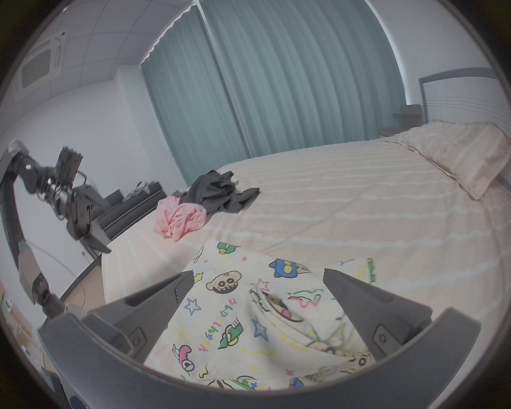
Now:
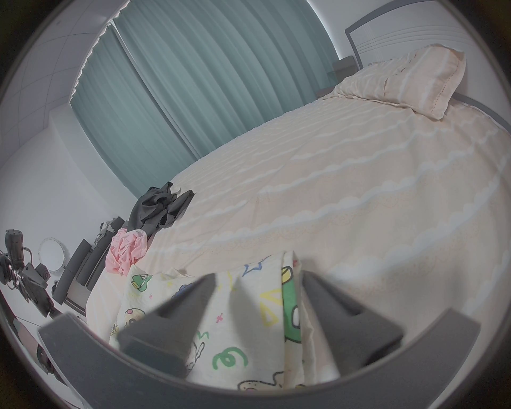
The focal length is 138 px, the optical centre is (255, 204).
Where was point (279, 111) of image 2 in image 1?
[340, 136]
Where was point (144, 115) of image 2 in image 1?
[213, 100]
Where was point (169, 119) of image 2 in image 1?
[235, 112]
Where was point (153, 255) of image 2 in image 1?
[216, 233]
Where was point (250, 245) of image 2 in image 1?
[330, 253]
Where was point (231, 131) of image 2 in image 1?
[290, 141]
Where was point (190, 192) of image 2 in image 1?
[257, 189]
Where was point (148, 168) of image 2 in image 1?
[200, 149]
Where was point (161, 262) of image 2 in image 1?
[229, 243]
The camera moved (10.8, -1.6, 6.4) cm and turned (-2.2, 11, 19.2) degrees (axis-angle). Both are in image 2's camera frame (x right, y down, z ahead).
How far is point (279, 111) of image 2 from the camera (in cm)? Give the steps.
Match in image 1: (340, 136)
Lens distortion: too large to triangulate
Estimated depth ~ 113.3 cm
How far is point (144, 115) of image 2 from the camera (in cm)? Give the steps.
Match in image 1: (213, 100)
Lens distortion: too large to triangulate
Estimated depth ~ 113.6 cm
